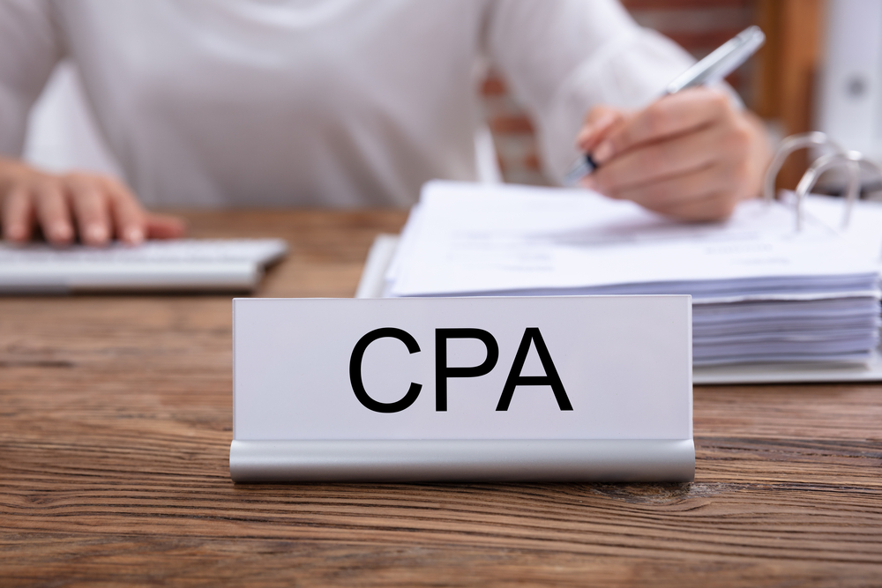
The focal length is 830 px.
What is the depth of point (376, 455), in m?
0.275
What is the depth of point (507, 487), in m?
0.274
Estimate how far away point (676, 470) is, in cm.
27.2
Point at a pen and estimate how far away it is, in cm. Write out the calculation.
Location: (692, 79)
Endpoints: (564, 180), (761, 30)
Span in pixels = sqrt((761 - 564)^2 + (180 - 30)^2) = 248 px
True span: about 13.0 cm
Depth = focal length * true span / span in pixels = 830 * 13.0 / 248 = 43.5 cm
